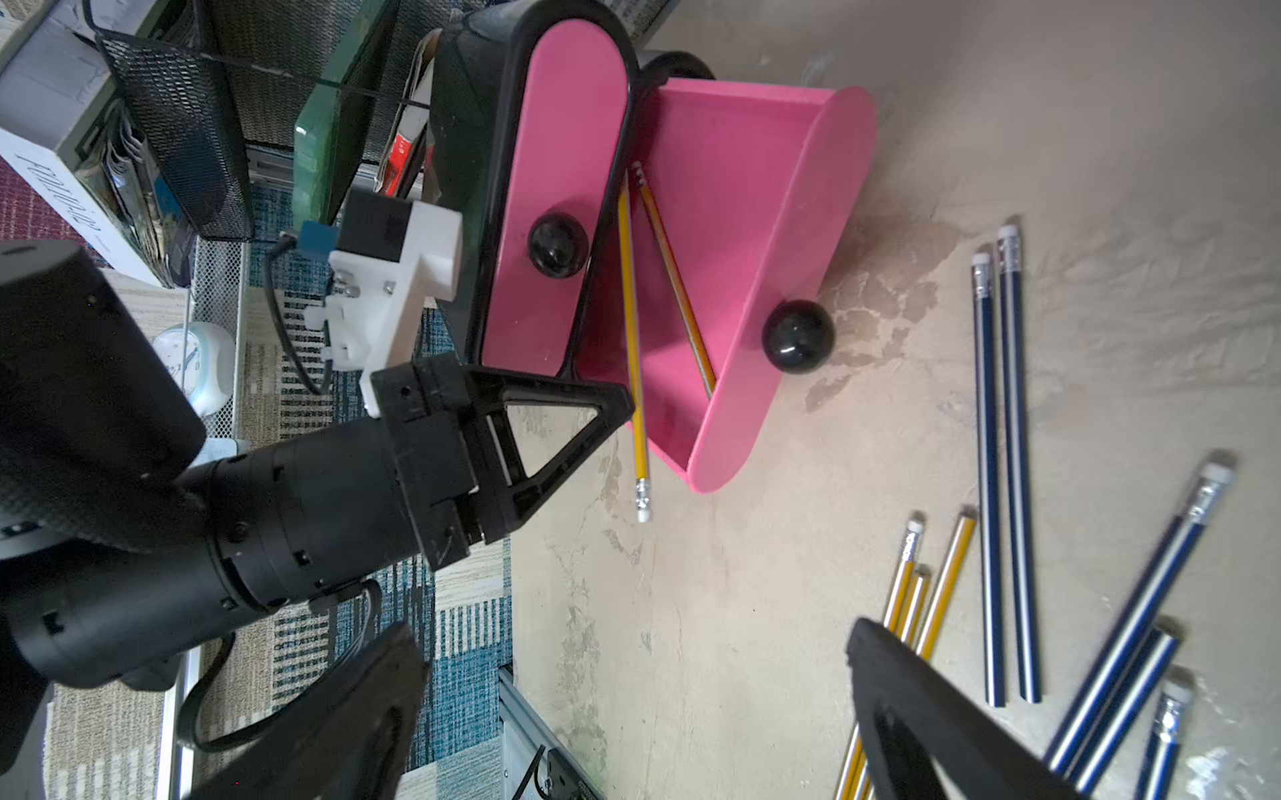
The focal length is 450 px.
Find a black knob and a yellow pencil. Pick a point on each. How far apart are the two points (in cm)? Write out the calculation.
Black knob: pixel (558, 237), depth ~ 22.7 cm
Yellow pencil: pixel (624, 193), depth ~ 26.6 cm
Difference in the image plane ~ 5.0 cm
Depth difference = 26.6 - 22.7 = 3.9 cm
Straight-line distance = sqrt(difference in the image plane**2 + depth difference**2) = sqrt(5.0**2 + 3.9**2) = 6.3 cm
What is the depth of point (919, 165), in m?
0.23
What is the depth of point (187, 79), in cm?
33.0
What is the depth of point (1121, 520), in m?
0.17
